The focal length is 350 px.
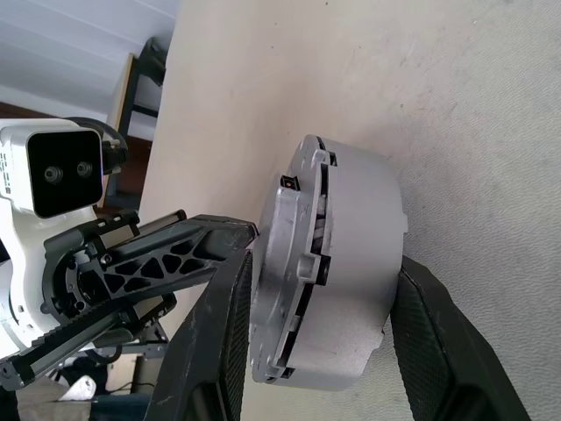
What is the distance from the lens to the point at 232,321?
69 mm

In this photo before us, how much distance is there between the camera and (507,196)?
0.316ft

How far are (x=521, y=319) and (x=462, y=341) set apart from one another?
3.8 centimetres

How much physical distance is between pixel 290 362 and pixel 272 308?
0.72 inches

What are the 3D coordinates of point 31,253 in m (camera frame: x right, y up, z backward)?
(-0.107, -0.019, -0.150)

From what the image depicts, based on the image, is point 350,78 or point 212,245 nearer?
point 212,245

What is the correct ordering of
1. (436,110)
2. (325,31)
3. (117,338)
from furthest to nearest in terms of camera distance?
(325,31) > (117,338) > (436,110)

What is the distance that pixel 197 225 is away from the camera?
13.1 centimetres

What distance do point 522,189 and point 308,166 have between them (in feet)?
0.193

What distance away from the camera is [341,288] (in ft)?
0.268

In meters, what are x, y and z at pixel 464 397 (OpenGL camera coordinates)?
(0.032, -0.032, -0.059)

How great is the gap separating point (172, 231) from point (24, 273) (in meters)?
0.072

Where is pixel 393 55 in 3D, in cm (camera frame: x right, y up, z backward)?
(5.0, 6.6, -14.8)

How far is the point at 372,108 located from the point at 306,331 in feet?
0.353

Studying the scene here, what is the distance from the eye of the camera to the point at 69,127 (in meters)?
0.152

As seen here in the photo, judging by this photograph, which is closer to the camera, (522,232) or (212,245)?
(522,232)

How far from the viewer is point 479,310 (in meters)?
0.099

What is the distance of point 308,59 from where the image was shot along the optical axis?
0.205 meters

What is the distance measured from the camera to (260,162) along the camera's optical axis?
232 mm

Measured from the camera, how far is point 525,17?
0.102m

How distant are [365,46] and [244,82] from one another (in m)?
0.134

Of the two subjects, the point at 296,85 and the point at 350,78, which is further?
the point at 296,85

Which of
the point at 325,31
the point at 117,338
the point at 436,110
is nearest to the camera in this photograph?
the point at 436,110
